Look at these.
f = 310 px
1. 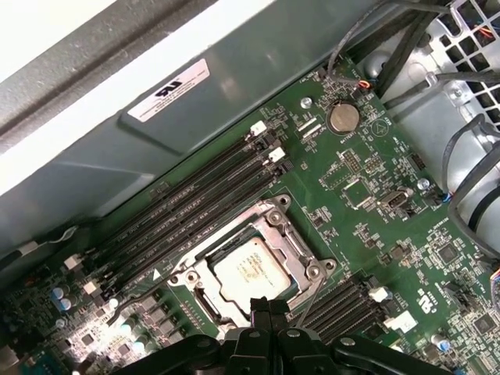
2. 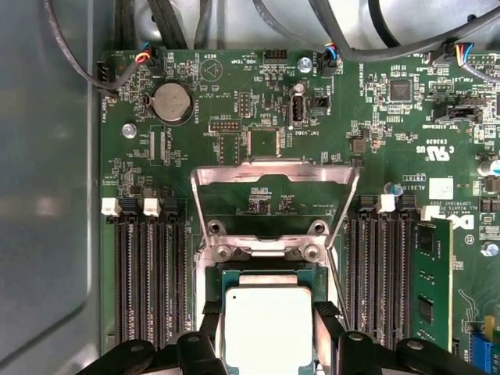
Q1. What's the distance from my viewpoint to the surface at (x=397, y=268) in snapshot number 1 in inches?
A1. About 8.7 inches

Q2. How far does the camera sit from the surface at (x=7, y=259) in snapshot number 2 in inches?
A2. About 4.2 inches

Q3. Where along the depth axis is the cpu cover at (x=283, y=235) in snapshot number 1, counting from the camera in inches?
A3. About 8.4 inches

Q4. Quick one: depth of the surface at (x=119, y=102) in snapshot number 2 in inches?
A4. About 6.6 inches

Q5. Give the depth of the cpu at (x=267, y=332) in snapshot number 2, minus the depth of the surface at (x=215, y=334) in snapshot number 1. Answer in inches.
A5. -2.8 inches

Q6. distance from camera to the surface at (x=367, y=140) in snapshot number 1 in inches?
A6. About 8.6 inches

